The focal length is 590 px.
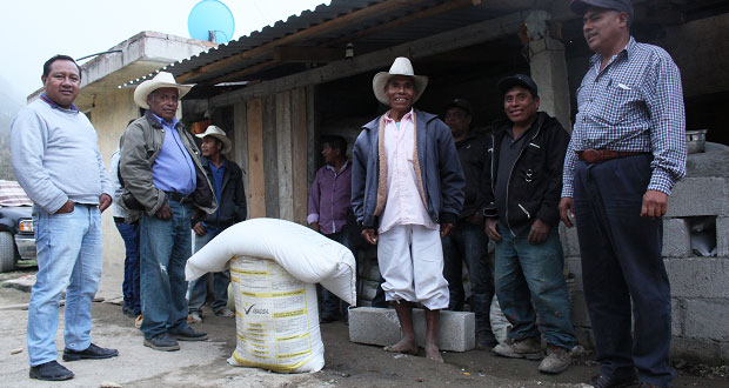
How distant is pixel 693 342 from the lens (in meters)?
4.12

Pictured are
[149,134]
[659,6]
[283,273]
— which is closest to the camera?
[283,273]

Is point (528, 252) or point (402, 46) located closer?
point (528, 252)

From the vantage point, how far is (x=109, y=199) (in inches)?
166

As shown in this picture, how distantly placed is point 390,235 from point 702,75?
13.6ft

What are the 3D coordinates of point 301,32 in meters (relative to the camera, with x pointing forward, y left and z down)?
(5.18, 0.55, -1.42)

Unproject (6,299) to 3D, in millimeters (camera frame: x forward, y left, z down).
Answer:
(8305, 5039, 1481)

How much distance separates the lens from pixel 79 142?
397 cm

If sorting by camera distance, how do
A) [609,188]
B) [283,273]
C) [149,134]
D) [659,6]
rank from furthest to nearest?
[659,6] > [149,134] > [283,273] > [609,188]

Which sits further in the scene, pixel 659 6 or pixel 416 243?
pixel 659 6

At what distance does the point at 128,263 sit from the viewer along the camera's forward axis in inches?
252

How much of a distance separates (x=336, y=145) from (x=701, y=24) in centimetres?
400

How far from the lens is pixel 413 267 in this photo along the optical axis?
4223mm

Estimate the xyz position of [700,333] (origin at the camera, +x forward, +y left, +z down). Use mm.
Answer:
(4086, -2325, 965)

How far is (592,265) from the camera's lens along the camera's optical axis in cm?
332

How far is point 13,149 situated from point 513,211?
3.26 m

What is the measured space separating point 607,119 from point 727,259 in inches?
65.5

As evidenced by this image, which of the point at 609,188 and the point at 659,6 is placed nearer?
the point at 609,188

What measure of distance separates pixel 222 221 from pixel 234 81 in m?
2.16

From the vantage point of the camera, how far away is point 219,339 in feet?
16.0

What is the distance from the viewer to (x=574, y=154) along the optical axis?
139 inches

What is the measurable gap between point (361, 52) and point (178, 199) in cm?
276

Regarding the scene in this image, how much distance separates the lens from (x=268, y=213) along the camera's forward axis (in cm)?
726
